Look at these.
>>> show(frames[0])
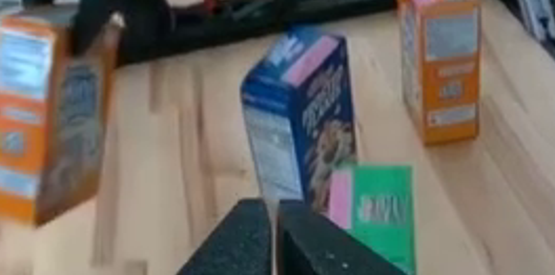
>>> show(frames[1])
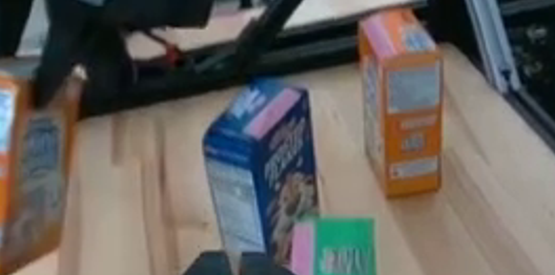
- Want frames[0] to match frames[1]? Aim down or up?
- up
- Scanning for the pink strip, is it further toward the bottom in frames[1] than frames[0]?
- yes
